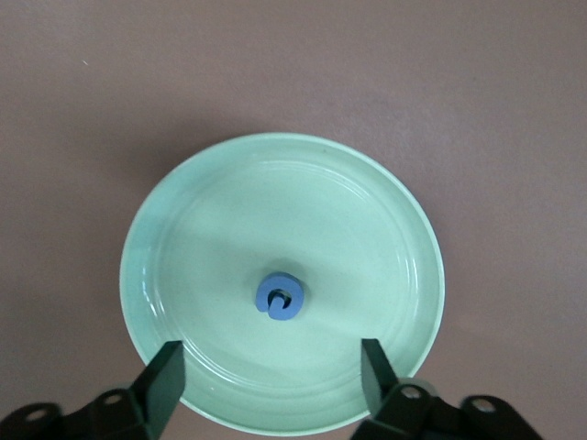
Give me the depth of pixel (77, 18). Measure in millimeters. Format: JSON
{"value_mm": 208}
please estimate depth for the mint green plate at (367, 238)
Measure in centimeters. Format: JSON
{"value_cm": 22.9}
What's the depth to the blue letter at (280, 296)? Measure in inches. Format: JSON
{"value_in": 9.1}
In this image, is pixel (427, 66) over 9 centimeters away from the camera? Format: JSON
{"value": true}
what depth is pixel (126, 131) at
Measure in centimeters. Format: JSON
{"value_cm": 22.1}
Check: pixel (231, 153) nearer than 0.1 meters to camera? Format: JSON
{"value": false}
